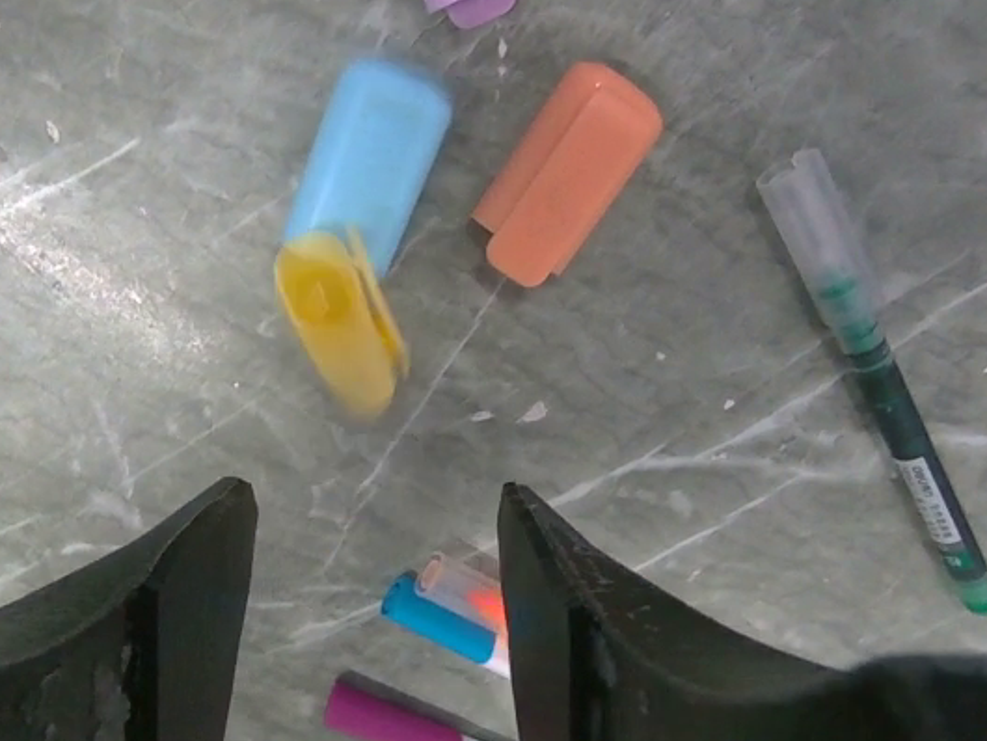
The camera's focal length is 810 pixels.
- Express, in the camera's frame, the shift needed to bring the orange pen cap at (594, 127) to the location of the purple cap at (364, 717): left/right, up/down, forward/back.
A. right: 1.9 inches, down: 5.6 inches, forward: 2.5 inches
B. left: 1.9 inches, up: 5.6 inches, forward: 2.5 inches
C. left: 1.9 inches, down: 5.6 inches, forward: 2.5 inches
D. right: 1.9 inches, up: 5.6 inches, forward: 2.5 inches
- C.
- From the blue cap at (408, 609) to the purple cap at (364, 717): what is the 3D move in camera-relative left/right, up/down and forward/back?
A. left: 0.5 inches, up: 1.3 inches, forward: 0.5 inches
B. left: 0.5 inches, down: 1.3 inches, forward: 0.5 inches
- B.
